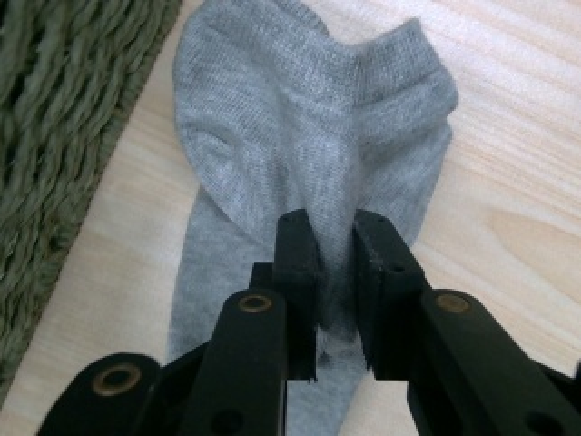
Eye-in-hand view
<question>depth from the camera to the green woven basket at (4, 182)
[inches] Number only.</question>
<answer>3.7</answer>
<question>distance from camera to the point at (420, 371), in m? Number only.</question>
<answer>0.072</answer>
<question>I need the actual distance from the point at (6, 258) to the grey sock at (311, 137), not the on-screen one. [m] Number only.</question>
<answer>0.091</answer>
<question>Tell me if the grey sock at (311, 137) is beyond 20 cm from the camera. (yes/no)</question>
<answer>no</answer>
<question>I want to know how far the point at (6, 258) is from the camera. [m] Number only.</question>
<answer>0.110</answer>
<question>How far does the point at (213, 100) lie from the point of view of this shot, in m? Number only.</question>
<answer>0.104</answer>
